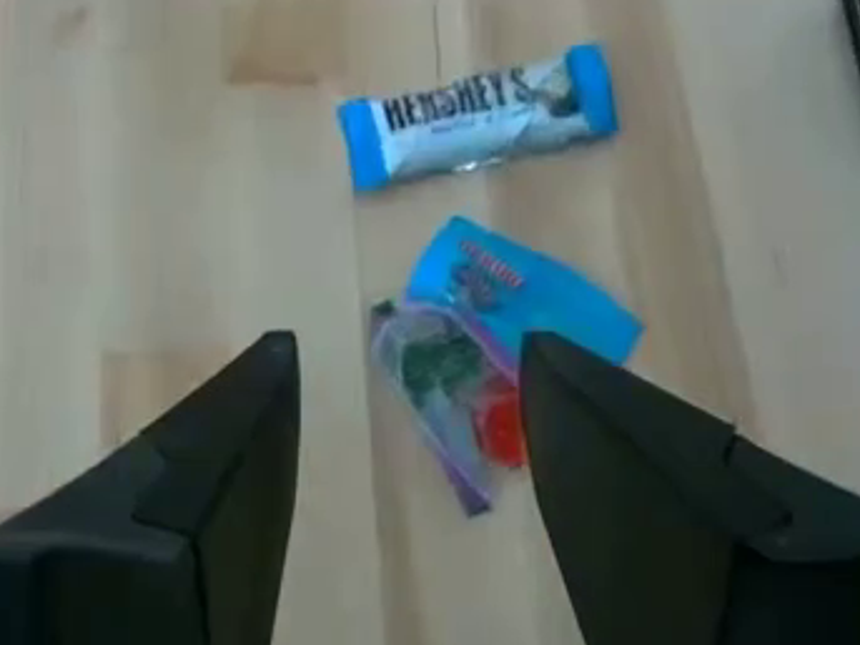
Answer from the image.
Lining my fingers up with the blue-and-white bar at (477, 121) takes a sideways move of 3.7 cm to the right.
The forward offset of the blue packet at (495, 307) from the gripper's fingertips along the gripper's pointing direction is 13.8 cm.
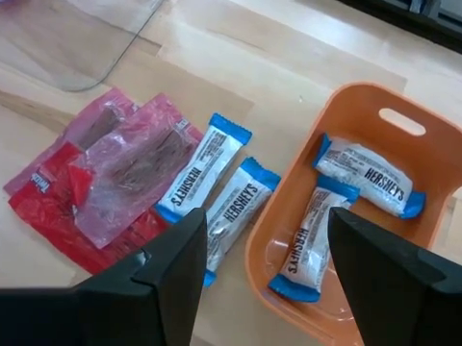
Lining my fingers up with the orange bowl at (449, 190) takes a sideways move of 12.4 cm to the right.
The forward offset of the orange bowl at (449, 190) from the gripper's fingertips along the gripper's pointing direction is 9.4 cm.
